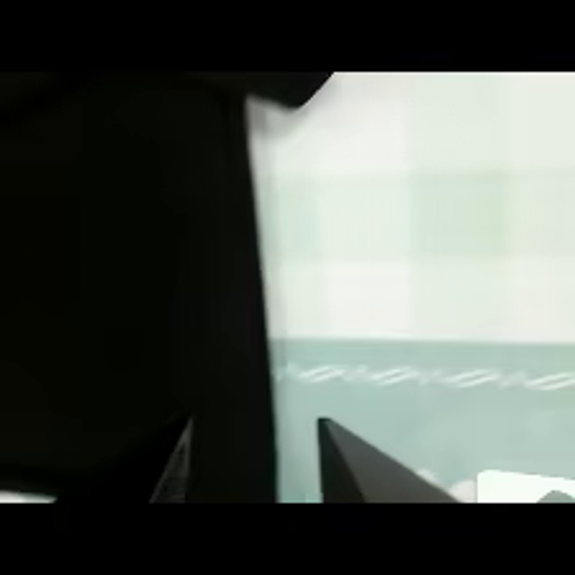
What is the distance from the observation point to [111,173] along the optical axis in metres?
0.289

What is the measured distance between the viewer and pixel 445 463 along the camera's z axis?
302 millimetres

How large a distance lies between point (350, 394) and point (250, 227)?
3.91 inches

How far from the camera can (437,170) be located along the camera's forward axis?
0.257 meters

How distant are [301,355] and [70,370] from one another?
132 millimetres

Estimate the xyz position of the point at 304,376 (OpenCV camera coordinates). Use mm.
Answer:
(28, 29, 305)

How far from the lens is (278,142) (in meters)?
0.266

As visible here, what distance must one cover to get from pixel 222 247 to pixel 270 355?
0.061 meters

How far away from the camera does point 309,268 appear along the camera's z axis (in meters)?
0.283

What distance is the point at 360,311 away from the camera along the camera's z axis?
28.5 cm

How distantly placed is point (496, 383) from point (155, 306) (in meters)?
0.174

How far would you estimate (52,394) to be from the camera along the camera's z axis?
34.1 centimetres

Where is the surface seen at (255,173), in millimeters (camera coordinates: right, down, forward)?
(3, -68, 273)

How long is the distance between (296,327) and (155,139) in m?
0.114

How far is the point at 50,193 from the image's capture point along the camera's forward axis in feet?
0.988

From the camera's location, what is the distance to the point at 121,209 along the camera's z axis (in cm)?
29.5

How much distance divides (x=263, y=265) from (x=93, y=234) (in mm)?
90

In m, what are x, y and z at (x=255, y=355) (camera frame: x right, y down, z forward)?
(0.003, 0.019, 0.306)
